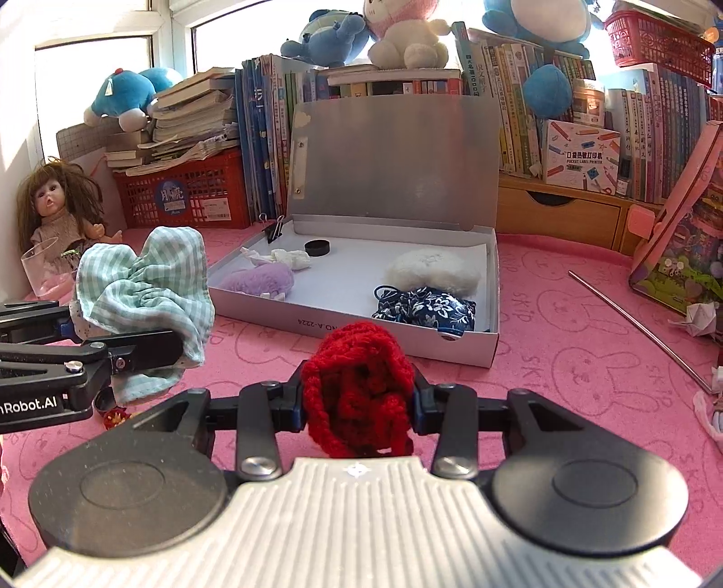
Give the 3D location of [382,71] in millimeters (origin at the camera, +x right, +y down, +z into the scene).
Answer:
(34, -321, 423)

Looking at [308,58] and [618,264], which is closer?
[618,264]

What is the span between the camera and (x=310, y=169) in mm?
490

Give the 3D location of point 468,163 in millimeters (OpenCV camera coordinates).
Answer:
(147, -168, 412)

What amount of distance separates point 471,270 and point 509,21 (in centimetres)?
40.6

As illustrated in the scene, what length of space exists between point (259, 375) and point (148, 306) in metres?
0.124

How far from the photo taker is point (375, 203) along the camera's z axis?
0.470 m

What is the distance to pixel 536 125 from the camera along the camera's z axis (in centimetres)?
42.3

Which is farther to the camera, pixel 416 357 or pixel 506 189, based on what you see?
pixel 506 189

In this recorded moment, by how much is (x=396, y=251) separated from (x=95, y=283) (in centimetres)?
35.3

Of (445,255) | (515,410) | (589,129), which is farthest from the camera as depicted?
(589,129)

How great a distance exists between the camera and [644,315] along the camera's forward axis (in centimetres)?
27.9

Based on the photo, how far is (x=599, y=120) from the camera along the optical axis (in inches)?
13.50

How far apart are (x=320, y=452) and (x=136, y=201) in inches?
28.16

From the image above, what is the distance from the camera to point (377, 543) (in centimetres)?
3.8

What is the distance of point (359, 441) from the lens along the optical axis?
0.102 metres

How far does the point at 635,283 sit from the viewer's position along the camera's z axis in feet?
1.035

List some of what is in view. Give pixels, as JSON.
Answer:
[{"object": "open grey box", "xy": [493, 317]}]
